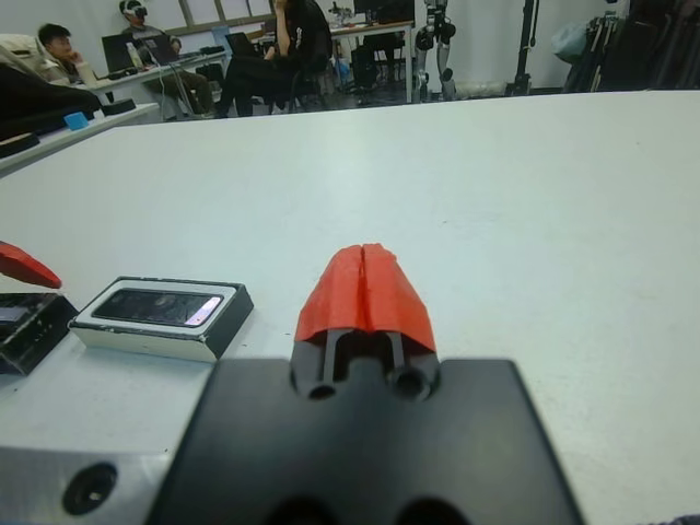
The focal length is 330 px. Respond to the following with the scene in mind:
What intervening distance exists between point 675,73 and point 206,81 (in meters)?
3.248

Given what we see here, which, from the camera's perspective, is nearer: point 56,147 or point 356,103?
point 56,147

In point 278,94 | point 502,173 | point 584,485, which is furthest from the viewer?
point 278,94

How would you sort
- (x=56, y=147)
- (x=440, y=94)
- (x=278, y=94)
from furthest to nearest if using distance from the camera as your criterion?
(x=440, y=94) > (x=278, y=94) > (x=56, y=147)

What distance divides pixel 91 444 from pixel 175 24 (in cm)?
418.2

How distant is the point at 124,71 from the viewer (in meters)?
1.943

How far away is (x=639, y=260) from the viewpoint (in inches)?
8.27

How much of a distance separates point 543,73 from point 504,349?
363.7 cm

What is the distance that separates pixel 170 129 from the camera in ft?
2.332

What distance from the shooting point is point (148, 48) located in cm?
207.4

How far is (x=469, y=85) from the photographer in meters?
3.016

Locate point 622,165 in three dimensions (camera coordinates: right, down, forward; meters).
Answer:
(0.259, -0.116, 0.319)

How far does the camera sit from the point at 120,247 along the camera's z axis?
0.319 m

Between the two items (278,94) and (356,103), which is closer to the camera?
(278,94)

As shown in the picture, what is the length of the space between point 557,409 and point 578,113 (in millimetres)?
489

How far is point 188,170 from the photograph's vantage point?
0.482 m

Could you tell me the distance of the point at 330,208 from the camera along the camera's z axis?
32.8cm

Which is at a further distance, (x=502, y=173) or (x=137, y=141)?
(x=137, y=141)

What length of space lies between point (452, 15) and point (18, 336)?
3.554 metres

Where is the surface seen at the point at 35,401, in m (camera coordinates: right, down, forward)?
(-0.189, 0.069, 0.185)

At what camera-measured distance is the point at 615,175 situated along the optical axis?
0.999 feet

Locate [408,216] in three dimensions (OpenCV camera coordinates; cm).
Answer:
(4.3, -6.1, 29.5)

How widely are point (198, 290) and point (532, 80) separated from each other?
12.028ft
